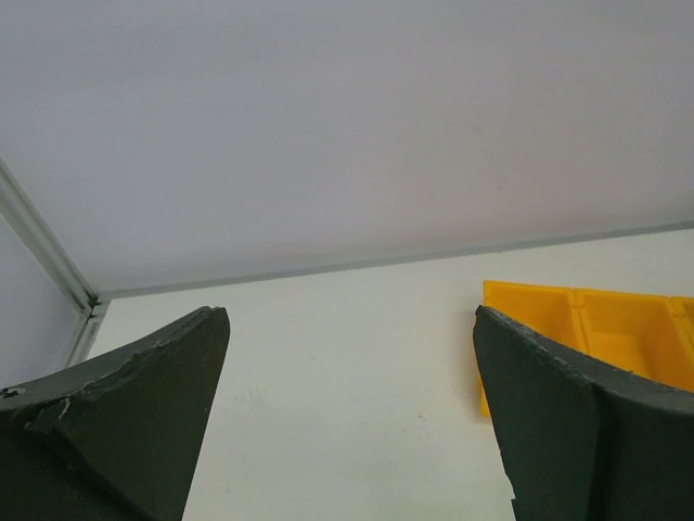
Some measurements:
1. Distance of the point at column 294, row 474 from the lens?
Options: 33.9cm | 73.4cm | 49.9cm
49.9cm
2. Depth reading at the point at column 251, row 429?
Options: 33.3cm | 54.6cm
54.6cm
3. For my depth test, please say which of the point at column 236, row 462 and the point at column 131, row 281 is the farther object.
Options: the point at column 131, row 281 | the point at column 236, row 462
the point at column 131, row 281
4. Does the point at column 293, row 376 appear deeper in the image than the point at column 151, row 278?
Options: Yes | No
No
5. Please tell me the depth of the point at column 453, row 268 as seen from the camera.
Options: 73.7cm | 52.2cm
73.7cm
